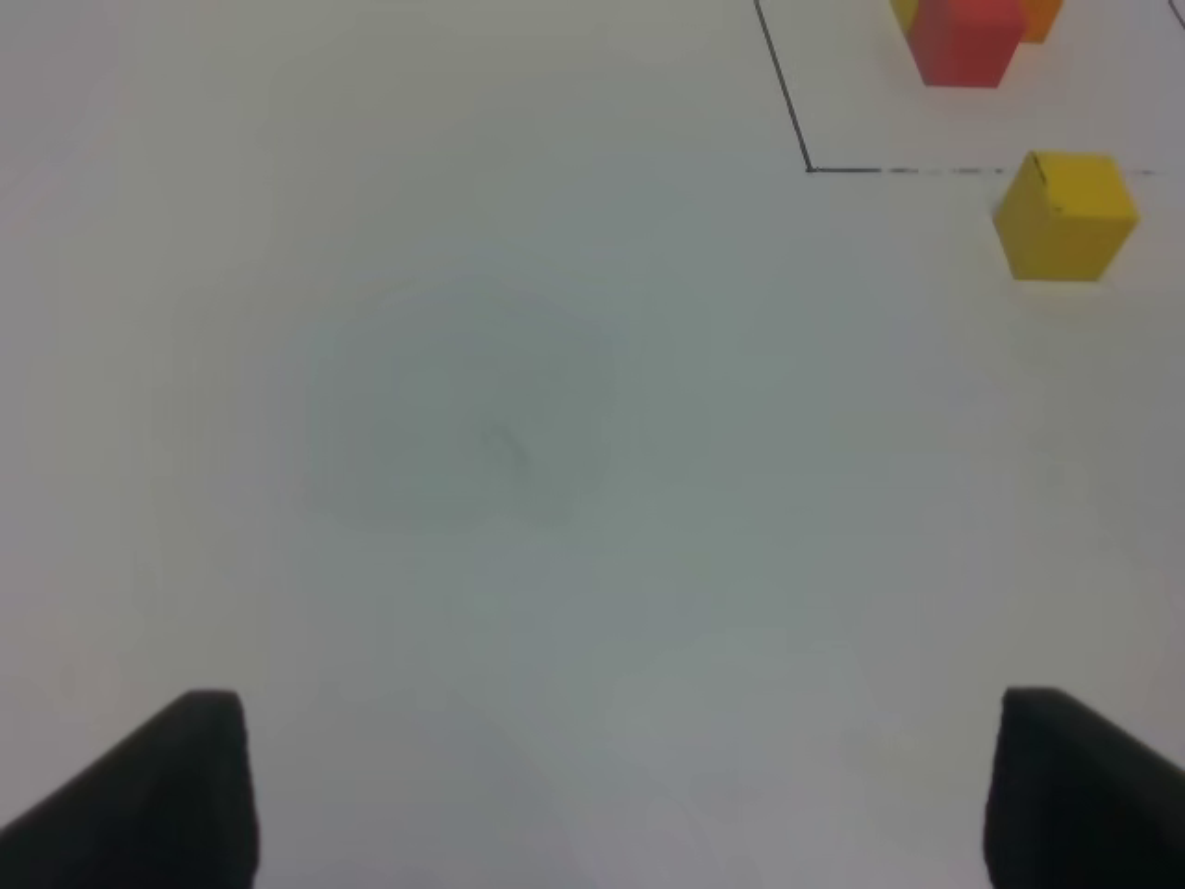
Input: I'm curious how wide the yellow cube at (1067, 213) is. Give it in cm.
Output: 5.9
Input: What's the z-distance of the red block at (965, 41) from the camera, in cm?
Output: 54.7
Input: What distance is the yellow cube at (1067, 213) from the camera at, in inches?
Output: 18.4
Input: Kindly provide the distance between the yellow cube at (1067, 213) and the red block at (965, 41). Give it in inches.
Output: 5.1
